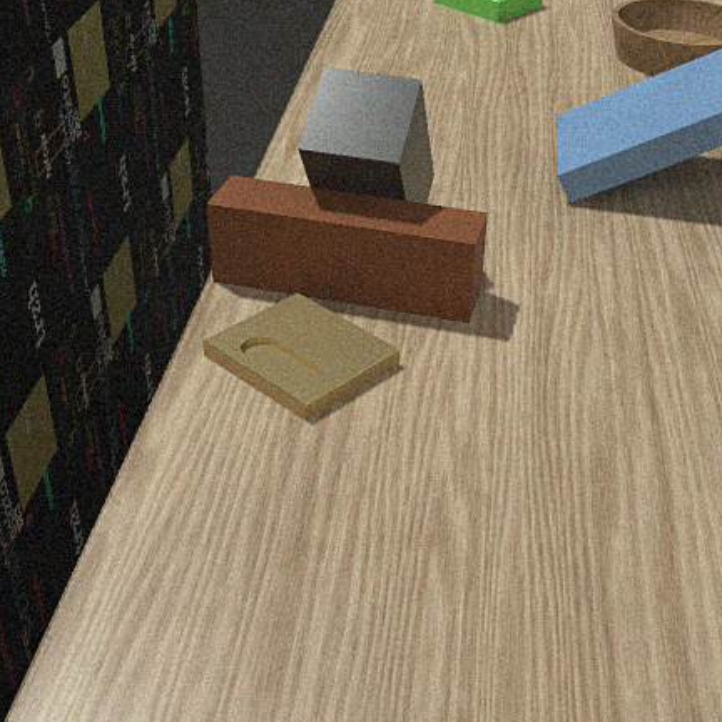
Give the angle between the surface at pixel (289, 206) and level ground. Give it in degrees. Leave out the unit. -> 0
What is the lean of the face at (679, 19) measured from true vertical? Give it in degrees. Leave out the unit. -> 14
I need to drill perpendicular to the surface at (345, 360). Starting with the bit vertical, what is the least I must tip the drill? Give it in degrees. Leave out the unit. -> 0
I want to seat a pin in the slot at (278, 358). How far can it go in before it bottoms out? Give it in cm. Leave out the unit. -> 0.3
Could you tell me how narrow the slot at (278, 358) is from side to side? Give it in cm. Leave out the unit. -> 1.7
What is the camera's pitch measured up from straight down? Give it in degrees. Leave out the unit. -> 54
